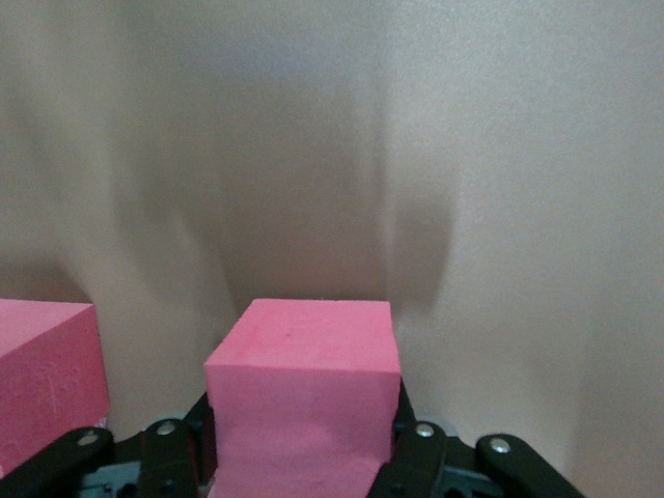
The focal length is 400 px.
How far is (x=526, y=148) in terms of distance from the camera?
0.159 m

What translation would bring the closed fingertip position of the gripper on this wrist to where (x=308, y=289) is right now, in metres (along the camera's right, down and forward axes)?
(-0.002, -0.046, 0.018)

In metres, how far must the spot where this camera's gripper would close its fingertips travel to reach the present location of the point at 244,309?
0.054

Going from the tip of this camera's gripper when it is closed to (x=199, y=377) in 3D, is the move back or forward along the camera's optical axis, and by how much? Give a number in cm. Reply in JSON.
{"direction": "forward", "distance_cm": 3.5}

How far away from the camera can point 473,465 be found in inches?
4.19

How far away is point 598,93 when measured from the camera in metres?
0.152

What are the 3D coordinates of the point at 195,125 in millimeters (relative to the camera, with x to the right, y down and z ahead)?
(-59, -54, 169)

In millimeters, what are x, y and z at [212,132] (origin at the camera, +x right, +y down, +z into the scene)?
(-52, -51, 169)

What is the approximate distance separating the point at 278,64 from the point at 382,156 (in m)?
0.055

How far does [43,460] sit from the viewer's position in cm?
10.0

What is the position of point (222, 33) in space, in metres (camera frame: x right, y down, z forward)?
(-0.045, -0.087, 0.159)

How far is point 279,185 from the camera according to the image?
0.172 meters

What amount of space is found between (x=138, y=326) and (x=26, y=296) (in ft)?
0.192

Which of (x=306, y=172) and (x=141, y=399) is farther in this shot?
(x=141, y=399)

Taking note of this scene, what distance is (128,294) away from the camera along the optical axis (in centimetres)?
19.2

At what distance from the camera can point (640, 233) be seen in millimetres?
163

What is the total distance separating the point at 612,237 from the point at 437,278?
0.073 metres

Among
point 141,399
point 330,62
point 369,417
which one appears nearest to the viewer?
point 369,417

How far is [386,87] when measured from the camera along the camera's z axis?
0.158 metres

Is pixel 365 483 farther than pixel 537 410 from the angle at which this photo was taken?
No

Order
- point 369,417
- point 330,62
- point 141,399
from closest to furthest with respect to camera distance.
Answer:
point 369,417
point 330,62
point 141,399

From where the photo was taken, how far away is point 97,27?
6.40 inches

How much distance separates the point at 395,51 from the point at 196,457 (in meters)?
0.157

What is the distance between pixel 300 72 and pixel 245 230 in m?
0.070

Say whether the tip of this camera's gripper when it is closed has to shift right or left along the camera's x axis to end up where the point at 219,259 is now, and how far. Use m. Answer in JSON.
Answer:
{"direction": "left", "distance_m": 0.042}

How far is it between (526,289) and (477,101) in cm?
8.2

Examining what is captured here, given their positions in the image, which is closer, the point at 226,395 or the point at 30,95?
the point at 226,395
